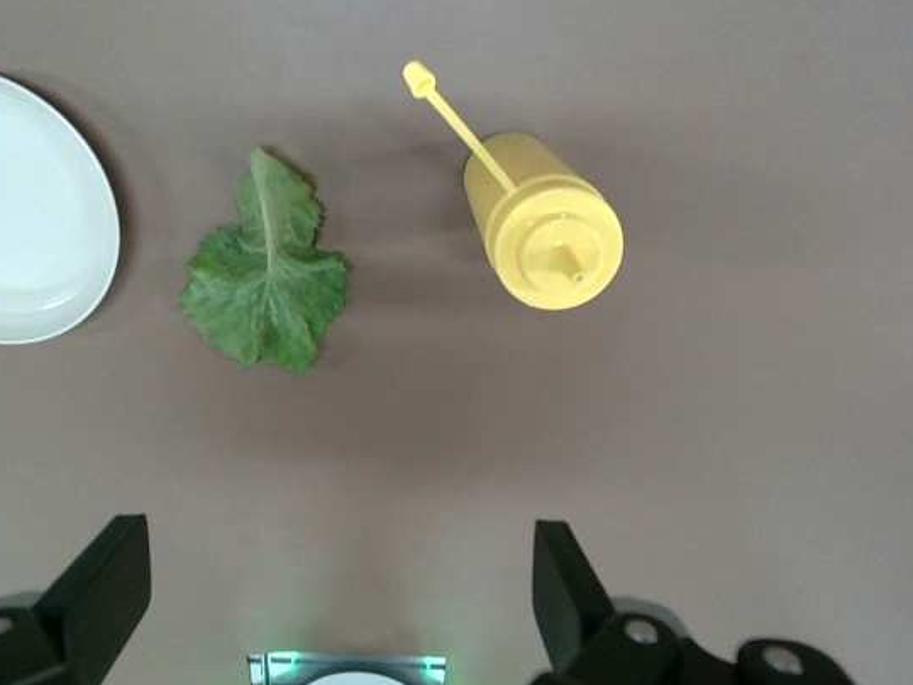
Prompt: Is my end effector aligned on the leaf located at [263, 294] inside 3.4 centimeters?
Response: No.

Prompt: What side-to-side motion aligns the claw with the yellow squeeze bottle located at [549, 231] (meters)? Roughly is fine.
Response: 0.08 meters to the right.

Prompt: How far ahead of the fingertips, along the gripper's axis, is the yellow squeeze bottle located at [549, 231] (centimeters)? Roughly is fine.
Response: About 14 centimeters.

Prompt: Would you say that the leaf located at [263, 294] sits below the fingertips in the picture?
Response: No.

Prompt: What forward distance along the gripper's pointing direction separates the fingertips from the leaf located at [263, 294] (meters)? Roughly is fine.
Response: About 0.32 meters.

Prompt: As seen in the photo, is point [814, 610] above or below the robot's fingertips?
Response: Below.

